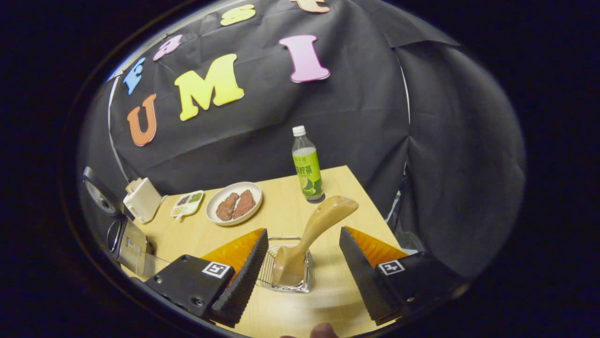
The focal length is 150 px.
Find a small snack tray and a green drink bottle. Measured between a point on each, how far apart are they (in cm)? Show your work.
Small snack tray: at (187, 204), depth ~ 46.7 cm
Green drink bottle: at (306, 166), depth ~ 35.4 cm
Difference in the image plane ~ 49.9 cm
Depth difference = 46.7 - 35.4 = 11.3 cm
Distance = sqrt(difference in the image plane**2 + depth difference**2) = sqrt(49.9**2 + 11.3**2) = 51.2 cm
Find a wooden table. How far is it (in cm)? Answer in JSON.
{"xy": [286, 206], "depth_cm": 40.2}
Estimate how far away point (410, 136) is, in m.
0.59
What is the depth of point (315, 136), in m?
0.62
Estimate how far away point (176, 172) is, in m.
0.62
